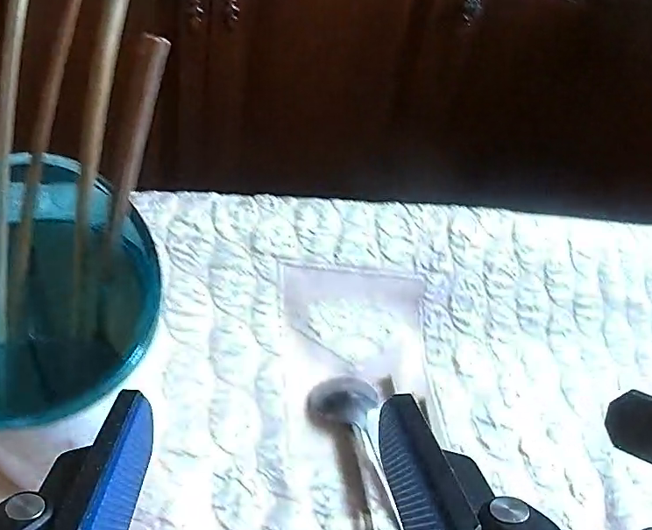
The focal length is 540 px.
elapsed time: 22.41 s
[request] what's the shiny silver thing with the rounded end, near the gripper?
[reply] a metal spoon
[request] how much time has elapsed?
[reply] 22.41 s have elapsed.
[request] Check whether the quilted table at (577,300) lies at a greater depth than the cabinets at (315,38). Return a boolean.
[reply] False
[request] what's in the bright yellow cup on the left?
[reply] the cup is teal, not yellow; it holds thin sticks
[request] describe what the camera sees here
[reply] A gripper with blue and black fingers is over a white quilted surface with a spoon on a clear rectangular item, a teal cup of sticks at left, and dark wood cabinets behind.
